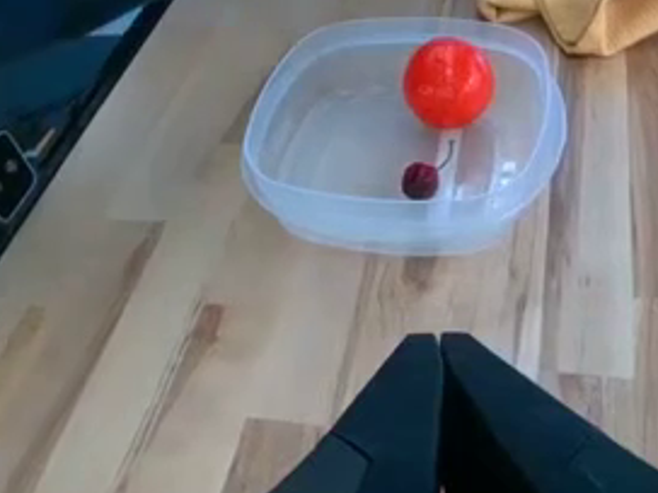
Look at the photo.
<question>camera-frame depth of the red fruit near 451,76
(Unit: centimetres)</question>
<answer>45.1</answer>
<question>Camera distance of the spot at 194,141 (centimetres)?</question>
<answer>53.1</answer>
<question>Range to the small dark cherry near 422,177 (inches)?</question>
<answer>17.6</answer>
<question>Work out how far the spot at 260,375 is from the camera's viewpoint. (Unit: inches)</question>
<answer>15.5</answer>
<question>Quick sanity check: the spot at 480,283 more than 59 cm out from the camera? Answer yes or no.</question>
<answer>no</answer>
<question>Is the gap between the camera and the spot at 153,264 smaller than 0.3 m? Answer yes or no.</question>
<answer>no</answer>
